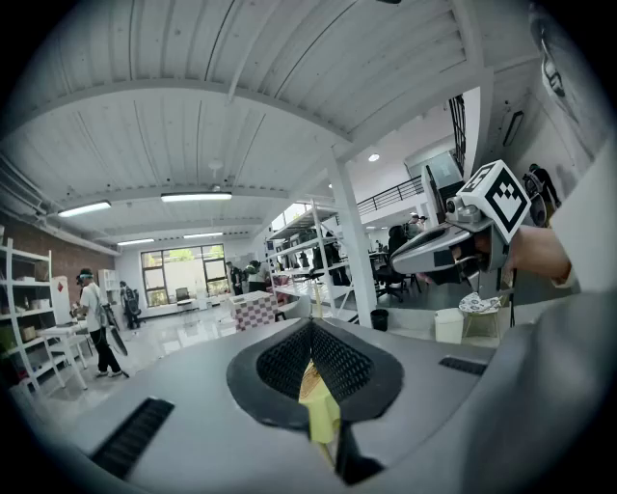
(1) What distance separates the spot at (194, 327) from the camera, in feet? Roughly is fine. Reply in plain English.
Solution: Approximately 9 ft.
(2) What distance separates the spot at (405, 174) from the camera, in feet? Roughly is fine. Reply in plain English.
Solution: Approximately 21 ft.
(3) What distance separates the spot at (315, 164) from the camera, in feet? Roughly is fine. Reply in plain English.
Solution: Approximately 8 ft.
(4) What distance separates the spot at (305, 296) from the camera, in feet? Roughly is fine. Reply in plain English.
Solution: Approximately 5 ft.
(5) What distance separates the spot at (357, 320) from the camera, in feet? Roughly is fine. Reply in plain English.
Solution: Approximately 7 ft.
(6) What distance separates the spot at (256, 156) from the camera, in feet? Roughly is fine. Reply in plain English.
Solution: Approximately 7 ft.
